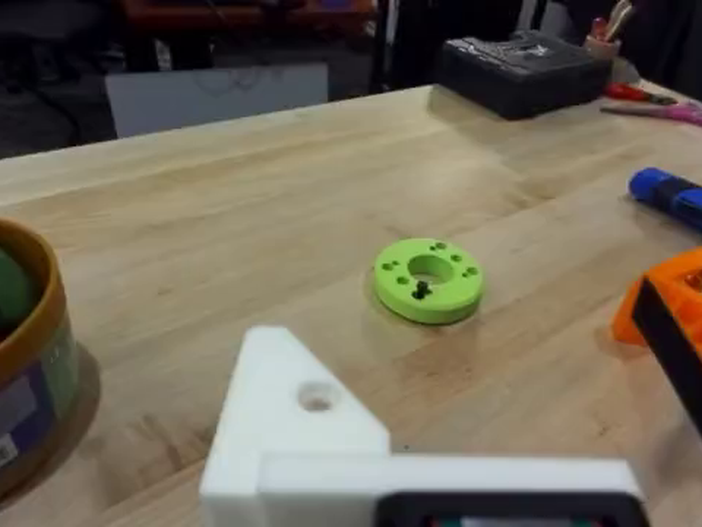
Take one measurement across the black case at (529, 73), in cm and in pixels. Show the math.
True size ~ 26.1 cm
Endpoints: (441, 84), (611, 64)
Size in pixels = sqrt((611 - 441)**2 + (84 - 64)**2) = 171 px
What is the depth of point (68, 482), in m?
0.281
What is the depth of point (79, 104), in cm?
254.0
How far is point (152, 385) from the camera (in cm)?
33.4
